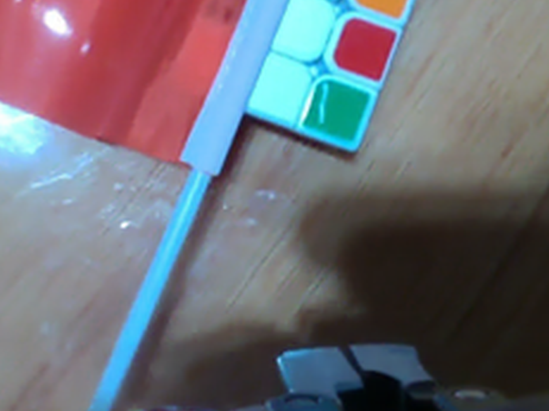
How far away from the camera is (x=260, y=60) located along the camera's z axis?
291 millimetres

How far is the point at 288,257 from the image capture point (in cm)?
35.4

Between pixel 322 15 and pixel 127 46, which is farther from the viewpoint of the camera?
pixel 127 46

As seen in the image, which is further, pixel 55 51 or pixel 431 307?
pixel 431 307

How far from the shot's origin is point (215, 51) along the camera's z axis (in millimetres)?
290

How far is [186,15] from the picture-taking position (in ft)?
0.974

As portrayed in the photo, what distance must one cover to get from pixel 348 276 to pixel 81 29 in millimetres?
118

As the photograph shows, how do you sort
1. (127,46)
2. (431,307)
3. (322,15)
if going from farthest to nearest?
(431,307), (127,46), (322,15)

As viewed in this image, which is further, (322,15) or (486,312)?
(486,312)

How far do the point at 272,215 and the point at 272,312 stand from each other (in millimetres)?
32

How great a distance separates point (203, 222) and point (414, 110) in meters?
0.077

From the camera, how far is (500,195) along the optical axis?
35.9 cm

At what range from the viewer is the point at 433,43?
0.352 meters

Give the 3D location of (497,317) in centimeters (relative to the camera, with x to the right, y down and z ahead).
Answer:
(7.2, 3.6, 36.3)

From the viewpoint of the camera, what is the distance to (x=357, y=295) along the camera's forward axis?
358 mm

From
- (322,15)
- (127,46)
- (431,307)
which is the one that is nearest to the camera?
(322,15)

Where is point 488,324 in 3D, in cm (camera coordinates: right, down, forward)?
(6.9, 3.8, 36.3)

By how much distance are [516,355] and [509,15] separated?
0.362ft

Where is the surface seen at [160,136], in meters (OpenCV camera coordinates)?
(-0.031, -0.019, 0.292)

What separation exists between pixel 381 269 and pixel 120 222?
8.7cm

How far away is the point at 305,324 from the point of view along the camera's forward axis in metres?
0.356

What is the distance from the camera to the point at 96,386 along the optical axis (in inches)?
13.83

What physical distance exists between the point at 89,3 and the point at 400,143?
11.0cm
